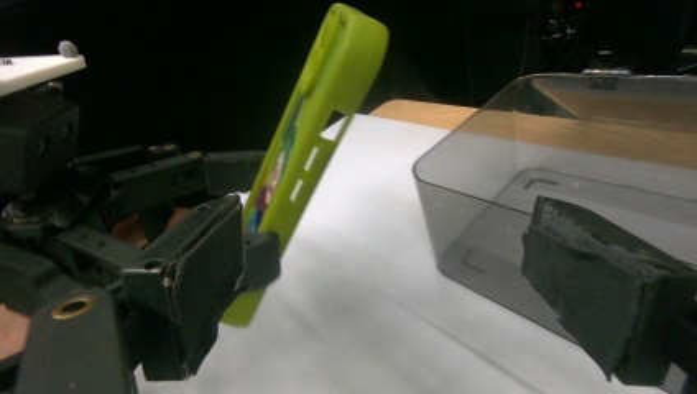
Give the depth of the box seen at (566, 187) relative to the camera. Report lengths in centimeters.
32.7 cm

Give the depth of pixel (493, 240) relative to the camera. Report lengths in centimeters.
21.7 cm

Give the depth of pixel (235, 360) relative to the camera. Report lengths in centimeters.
28.6 cm

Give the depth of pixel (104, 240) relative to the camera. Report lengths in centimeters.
13.9 cm

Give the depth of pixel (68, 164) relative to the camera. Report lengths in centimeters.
17.3 cm

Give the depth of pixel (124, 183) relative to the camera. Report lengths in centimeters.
17.9 cm

